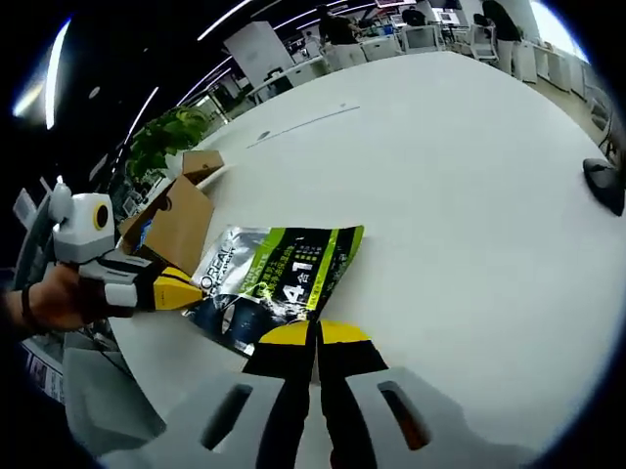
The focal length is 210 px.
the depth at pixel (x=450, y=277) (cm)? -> Close to 11.7 centimetres.
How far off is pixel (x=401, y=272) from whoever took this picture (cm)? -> Depth: 13.7 centimetres.
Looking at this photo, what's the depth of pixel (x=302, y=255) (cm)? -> 15.8 centimetres or so.
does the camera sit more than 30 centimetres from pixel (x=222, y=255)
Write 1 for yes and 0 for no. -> 0
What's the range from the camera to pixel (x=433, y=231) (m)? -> About 0.143 metres.
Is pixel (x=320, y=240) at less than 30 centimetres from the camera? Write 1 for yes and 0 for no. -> 1
